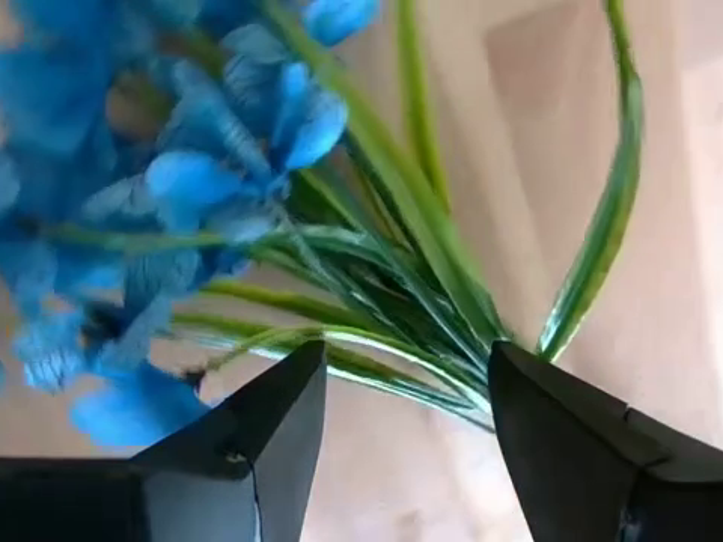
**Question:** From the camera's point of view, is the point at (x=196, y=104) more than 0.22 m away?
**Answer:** nope

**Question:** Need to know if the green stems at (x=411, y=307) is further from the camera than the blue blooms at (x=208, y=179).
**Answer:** yep

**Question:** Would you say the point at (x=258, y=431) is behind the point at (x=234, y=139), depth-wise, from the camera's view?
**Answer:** nope

